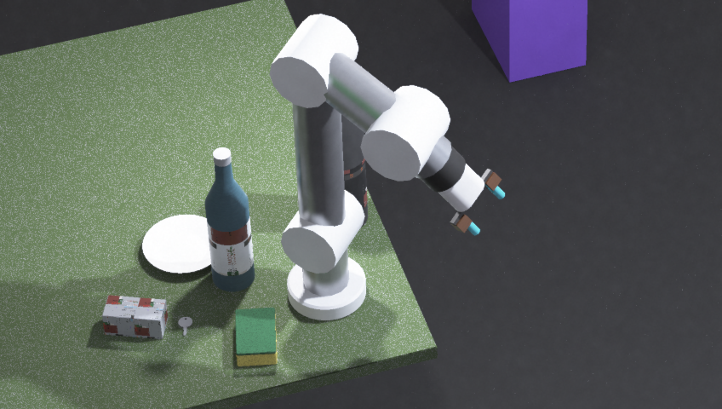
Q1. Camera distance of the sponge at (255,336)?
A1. 4.77 m

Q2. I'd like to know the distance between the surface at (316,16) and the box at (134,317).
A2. 0.66 m

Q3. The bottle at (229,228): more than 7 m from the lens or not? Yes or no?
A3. No

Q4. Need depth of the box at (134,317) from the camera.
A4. 4.79 m

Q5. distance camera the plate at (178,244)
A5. 4.98 m

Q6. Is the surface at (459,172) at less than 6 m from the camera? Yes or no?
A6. Yes

